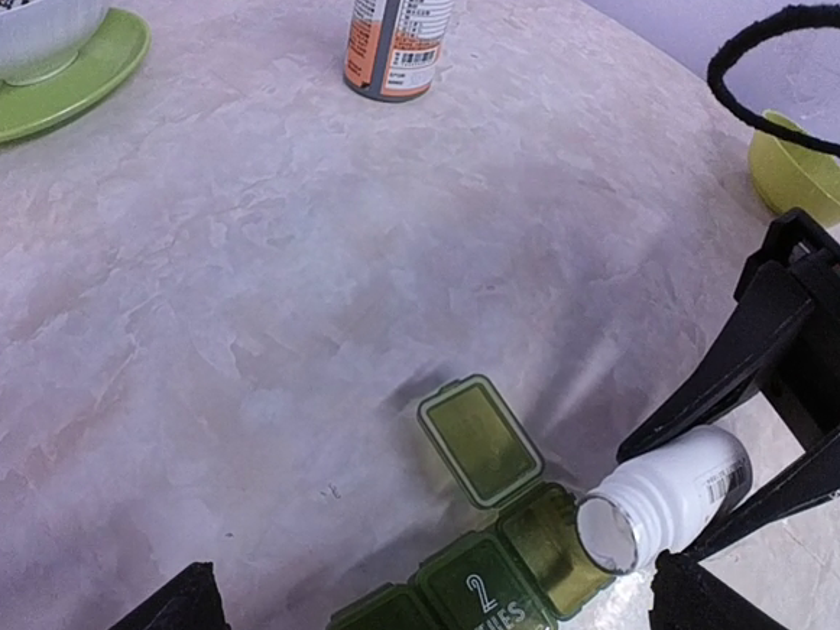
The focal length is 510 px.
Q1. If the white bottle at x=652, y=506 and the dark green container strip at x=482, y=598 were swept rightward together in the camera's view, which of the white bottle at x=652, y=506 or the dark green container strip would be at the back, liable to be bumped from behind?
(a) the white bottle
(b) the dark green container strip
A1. b

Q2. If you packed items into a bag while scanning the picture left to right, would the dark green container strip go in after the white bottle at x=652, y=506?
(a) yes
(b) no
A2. b

